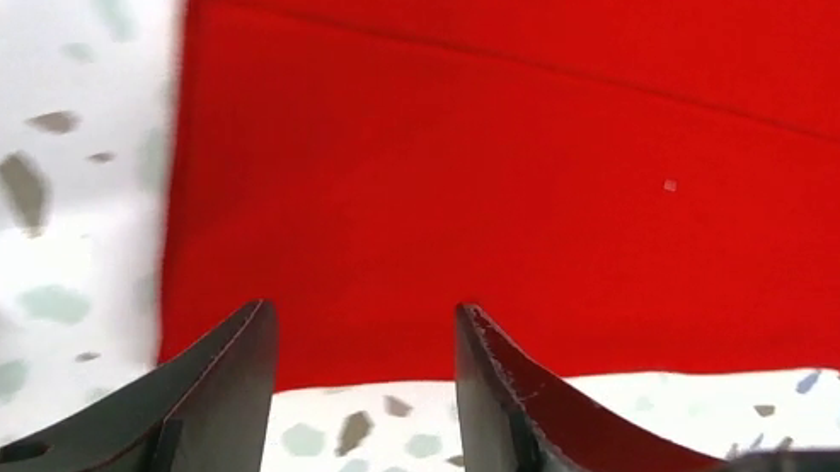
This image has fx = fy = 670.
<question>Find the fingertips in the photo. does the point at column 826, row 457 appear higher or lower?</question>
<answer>Lower.</answer>
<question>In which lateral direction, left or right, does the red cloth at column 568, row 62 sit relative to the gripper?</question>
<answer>Right.</answer>
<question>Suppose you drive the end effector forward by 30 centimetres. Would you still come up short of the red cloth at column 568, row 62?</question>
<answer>No.</answer>
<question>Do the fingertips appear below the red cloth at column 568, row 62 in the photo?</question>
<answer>Yes.</answer>
